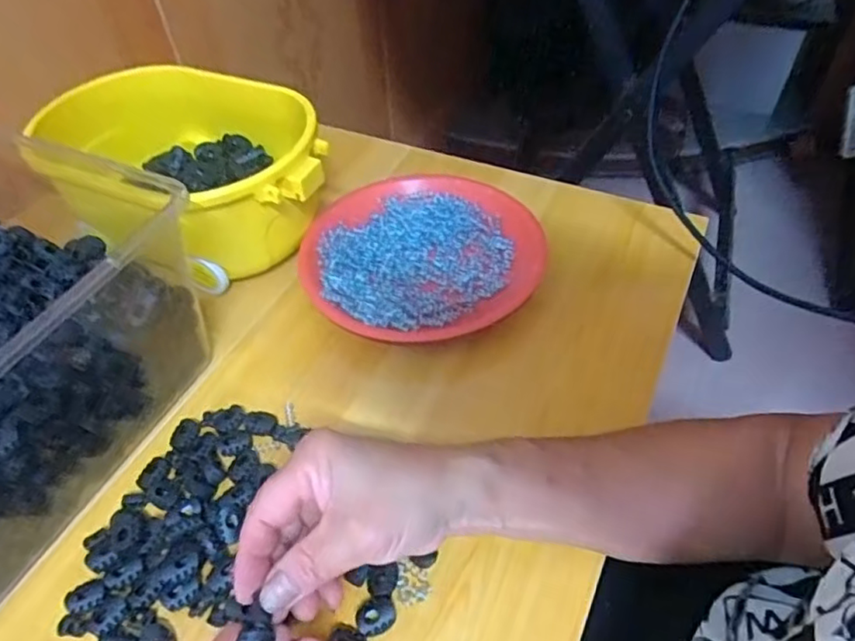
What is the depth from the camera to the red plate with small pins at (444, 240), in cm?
50.8
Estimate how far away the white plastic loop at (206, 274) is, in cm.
49.1
